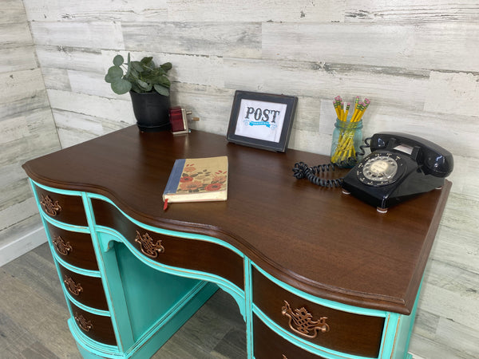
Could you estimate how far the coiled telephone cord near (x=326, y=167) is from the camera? 136 centimetres
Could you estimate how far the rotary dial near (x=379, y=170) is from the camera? 118 centimetres
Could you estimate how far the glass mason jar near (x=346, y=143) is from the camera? 134 centimetres
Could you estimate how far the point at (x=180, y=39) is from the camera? 164 centimetres
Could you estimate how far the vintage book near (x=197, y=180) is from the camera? 130 centimetres
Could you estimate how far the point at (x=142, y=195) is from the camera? 127 centimetres
